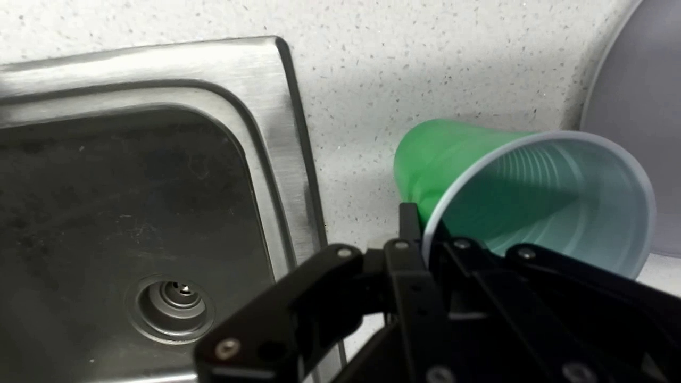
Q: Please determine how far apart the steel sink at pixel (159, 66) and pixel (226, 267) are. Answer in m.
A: Estimated: 0.295 m.
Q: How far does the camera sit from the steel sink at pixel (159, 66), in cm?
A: It's about 25.7 cm away.
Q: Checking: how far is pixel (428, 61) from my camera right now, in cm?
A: Somewhere near 26.7 cm.
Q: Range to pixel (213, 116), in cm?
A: About 28.0 cm.
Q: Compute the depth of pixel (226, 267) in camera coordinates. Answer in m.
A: It's roughly 0.488 m from the lens.
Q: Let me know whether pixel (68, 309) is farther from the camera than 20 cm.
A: yes
